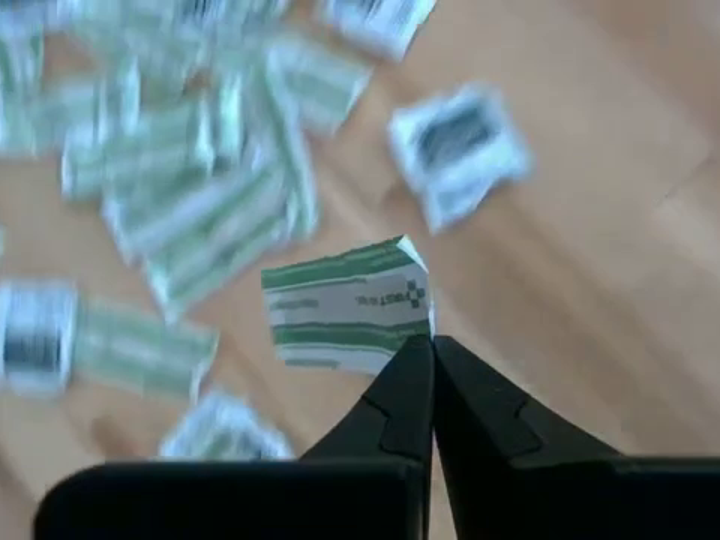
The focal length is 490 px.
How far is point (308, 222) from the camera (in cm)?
22.5
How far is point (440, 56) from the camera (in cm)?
22.7
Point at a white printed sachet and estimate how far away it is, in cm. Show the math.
Location: (36, 314)
Opposite edges: (28, 394), (39, 281)
Size in the image = √((39 - 28)² + (394 - 281)²) = 114 px
Actual size ≈ 5.9 cm
Depth = focal length × actual size / size in the image = 490 × 5.9 / 114 = 25.4 cm
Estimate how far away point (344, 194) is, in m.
0.229
